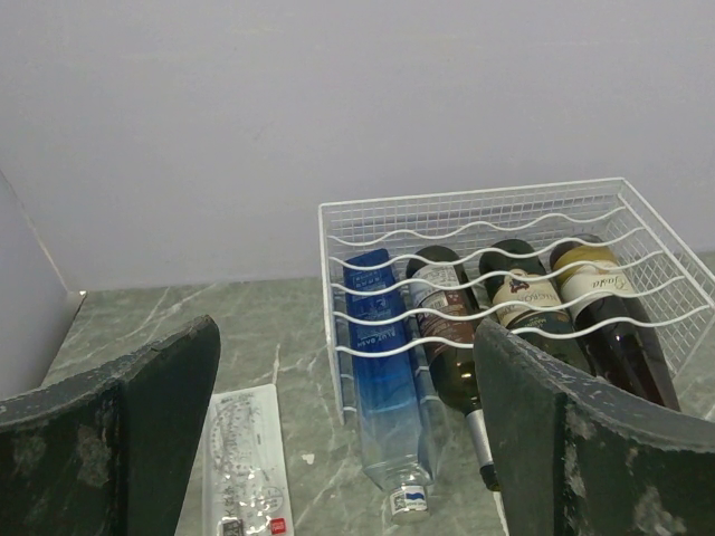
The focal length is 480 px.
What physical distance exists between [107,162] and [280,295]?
26.7cm

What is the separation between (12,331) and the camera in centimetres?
58.0

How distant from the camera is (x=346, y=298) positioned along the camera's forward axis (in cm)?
55.3

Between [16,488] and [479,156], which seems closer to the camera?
[16,488]

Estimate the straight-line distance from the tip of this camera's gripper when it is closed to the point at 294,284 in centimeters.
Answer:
53.8

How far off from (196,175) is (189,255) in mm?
125

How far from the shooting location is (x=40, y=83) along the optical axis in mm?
513

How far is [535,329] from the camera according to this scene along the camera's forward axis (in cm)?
45.9

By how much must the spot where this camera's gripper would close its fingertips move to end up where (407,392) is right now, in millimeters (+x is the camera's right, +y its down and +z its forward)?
(51, 100, 306)

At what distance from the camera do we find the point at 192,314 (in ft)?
2.125

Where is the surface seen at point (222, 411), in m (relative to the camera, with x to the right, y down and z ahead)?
(-0.148, 0.158, 0.531)

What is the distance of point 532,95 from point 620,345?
0.947ft

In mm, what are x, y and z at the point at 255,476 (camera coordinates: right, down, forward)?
(-100, 205, 474)

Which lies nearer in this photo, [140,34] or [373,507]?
[373,507]

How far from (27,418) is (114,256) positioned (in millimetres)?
657

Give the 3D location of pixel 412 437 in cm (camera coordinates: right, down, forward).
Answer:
(4.9, 14.8, 42.0)

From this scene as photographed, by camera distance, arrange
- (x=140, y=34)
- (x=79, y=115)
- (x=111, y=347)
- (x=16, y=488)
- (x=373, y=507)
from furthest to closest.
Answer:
(x=111, y=347) → (x=79, y=115) → (x=140, y=34) → (x=373, y=507) → (x=16, y=488)

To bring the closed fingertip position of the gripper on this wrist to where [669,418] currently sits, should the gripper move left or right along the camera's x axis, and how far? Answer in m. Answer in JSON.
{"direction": "right", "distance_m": 0.054}

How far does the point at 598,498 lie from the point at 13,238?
69.6 centimetres

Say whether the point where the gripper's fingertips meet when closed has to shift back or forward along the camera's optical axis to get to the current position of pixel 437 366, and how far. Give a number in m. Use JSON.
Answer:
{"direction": "forward", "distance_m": 0.346}

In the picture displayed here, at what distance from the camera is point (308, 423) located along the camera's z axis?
518 millimetres

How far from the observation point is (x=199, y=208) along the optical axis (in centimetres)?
61.8

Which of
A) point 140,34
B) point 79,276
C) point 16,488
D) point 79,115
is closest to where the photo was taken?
point 16,488

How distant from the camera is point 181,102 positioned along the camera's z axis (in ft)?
1.738

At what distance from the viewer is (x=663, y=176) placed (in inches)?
23.91

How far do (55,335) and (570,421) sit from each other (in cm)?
73.2
